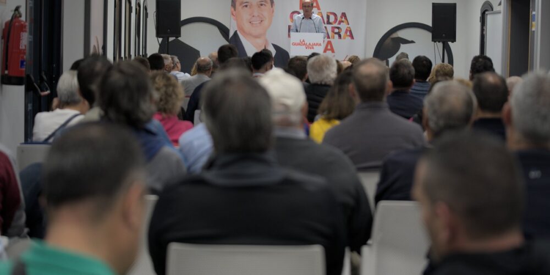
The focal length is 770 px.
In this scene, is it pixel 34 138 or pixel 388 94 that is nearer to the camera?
pixel 34 138

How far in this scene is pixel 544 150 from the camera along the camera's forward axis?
7.61ft

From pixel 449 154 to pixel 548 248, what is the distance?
0.86 ft

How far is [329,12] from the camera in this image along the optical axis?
55.1ft

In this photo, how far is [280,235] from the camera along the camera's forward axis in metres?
2.19

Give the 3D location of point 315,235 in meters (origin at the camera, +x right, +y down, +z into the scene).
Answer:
(0.12, 0.29, 2.25)

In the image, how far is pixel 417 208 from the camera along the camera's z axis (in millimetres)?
2711

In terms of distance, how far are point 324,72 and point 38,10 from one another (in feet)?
10.9

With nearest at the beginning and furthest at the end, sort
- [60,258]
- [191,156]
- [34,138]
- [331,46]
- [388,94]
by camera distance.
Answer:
[60,258] < [191,156] < [34,138] < [388,94] < [331,46]

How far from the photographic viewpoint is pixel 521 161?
228 centimetres

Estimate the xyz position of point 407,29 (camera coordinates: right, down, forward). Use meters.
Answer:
(3.02, -2.45, 17.45)

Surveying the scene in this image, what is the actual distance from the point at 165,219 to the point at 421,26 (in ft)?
51.7

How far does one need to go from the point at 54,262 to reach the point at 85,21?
7.79 meters

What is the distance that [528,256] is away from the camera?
1.43 metres

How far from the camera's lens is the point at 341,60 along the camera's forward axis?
648 inches

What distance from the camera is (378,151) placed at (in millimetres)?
3539

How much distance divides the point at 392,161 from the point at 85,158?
5.92ft

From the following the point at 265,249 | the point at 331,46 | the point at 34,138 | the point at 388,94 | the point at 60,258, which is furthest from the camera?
the point at 331,46

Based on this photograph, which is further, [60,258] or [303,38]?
[303,38]

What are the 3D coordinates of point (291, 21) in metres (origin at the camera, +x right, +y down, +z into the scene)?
(0.36, -2.46, 16.30)

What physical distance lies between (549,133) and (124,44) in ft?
35.8

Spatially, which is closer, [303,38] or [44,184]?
[44,184]

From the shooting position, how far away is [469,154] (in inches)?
57.5
